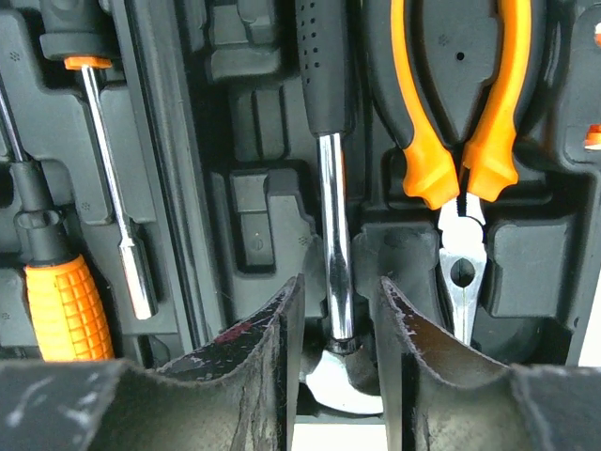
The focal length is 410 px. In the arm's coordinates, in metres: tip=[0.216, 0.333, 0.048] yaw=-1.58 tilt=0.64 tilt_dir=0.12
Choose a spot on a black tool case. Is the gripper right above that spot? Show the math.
Black tool case: at (213, 143)
Going straight down, the gripper lands at: (340, 280)
Offset right in the image ≈ -0.047 m
Offset up in the image ≈ 0.050 m
Image right, in the arm's axes = (cos(yaw), sin(yaw)) = (cos(-1.58), sin(-1.58)) = (-0.009, -1.000)
Image up, in the arm's axes = (-sin(yaw), cos(yaw)) = (1.000, -0.009)
Move = offset right × image right + offset up × image up = -0.047 × (-0.009, -1.000) + 0.050 × (1.000, -0.009) = (0.050, 0.047) m
Target = tip + move = (0.216, 0.333) + (0.050, 0.047) = (0.266, 0.380) m
Distance to move = √(0.050² + 0.047²) = 0.069 m
Lined up (within 0.02 m)? 0.069 ≥ 0.02, so no
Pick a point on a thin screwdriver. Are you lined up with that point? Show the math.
Thin screwdriver: at (67, 310)
Going straight down, the gripper lands at: (340, 280)
Offset right in the image ≈ -0.114 m
Offset up in the image ≈ -0.019 m
Image right, in the arm's axes = (cos(yaw), sin(yaw)) = (cos(-1.58), sin(-1.58)) = (-0.009, -1.000)
Image up, in the arm's axes = (-sin(yaw), cos(yaw)) = (1.000, -0.009)
Move = offset right × image right + offset up × image up = -0.114 × (-0.009, -1.000) + (-0.019) × (1.000, -0.009) = (-0.018, 0.114) m
Target = tip + move = (0.216, 0.333) + (-0.018, 0.114) = (0.198, 0.447) m
Distance to move = √((-0.018)² + 0.114²) = 0.115 m
Lined up (within 0.02 m)? 0.115 ≥ 0.02, so no
